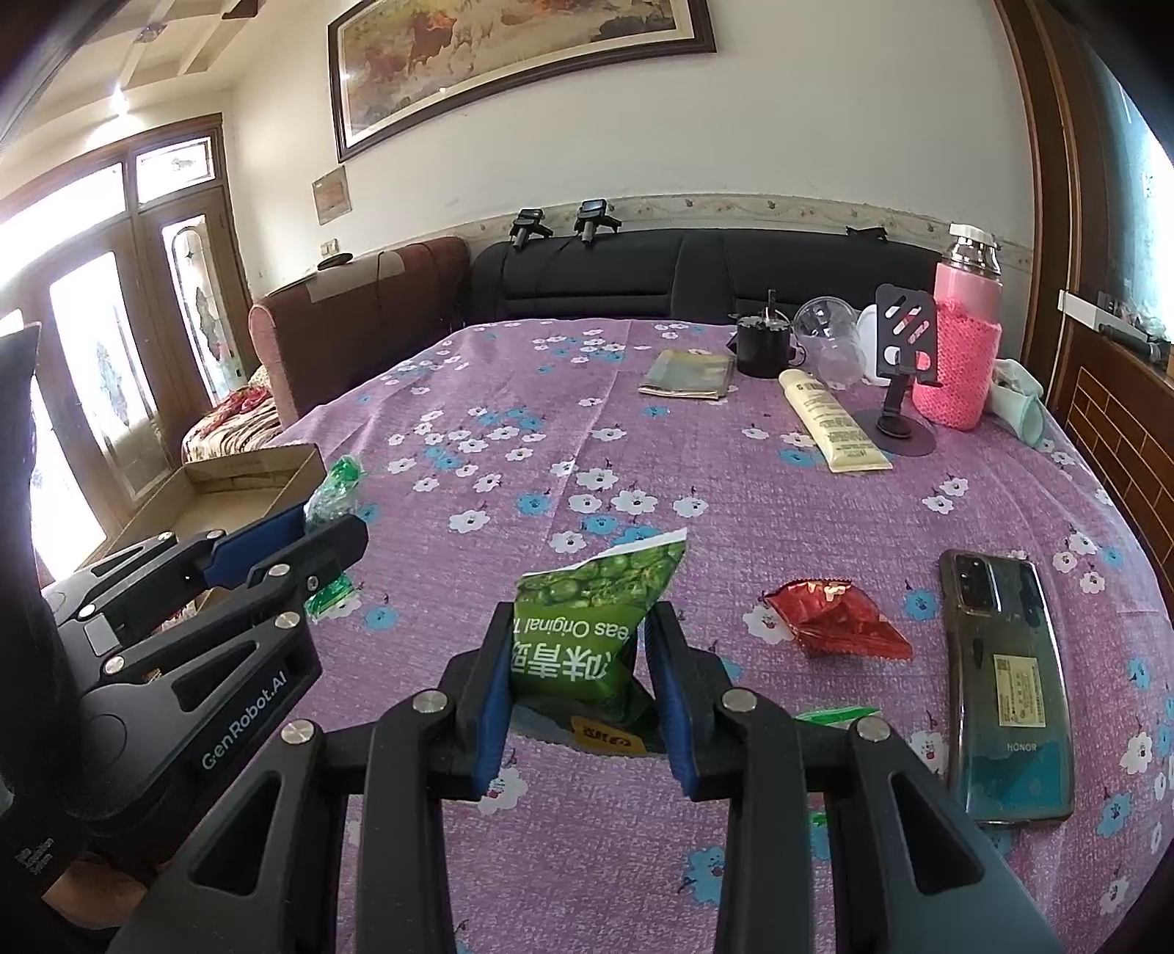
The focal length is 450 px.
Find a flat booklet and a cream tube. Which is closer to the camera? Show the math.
Flat booklet: at (690, 382), depth ≈ 41.6 cm
Cream tube: at (833, 430), depth ≈ 29.6 cm
Depths: 29.6 < 41.6
Answer: cream tube
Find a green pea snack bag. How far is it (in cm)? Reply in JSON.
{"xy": [588, 632], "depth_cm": 9.7}
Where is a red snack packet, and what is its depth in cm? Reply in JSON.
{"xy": [837, 624], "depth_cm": 15.7}
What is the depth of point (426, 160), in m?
1.528
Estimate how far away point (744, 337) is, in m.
0.420
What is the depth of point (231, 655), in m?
0.076
